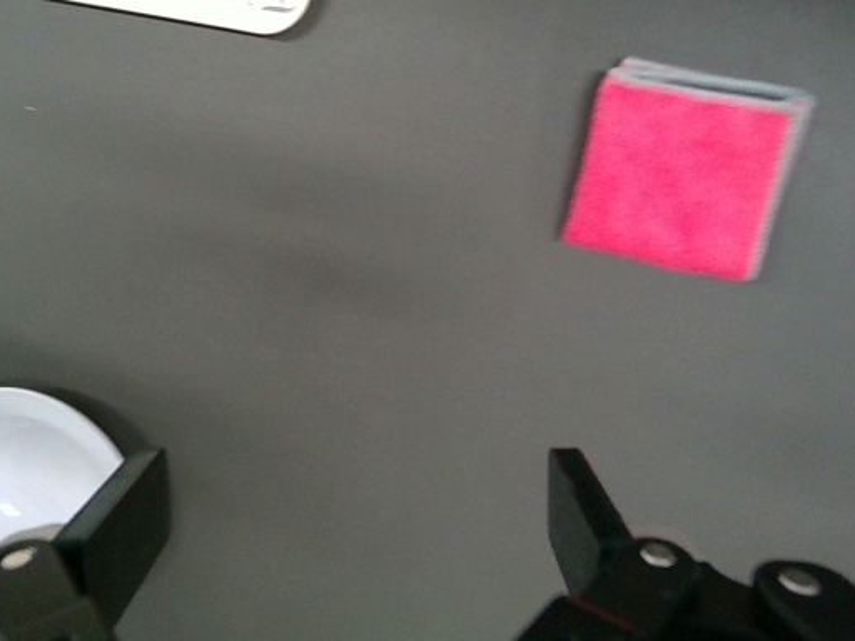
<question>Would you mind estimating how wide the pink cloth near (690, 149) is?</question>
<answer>12.0 centimeters or so.</answer>
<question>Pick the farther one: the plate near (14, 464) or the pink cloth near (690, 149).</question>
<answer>the plate</answer>
